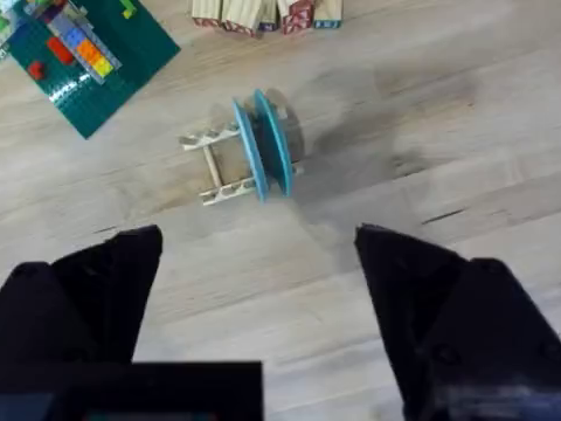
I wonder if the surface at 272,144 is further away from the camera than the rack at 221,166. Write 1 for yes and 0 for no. 0
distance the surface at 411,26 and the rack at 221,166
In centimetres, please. Straight line: 26.8 cm.
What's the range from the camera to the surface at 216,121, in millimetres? It's roughly 502 mm from the lens.
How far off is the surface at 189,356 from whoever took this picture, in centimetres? Close to 53.4 cm.
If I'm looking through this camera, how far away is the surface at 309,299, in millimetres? Somewhere near 522 mm.
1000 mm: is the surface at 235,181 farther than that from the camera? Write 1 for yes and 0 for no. 0
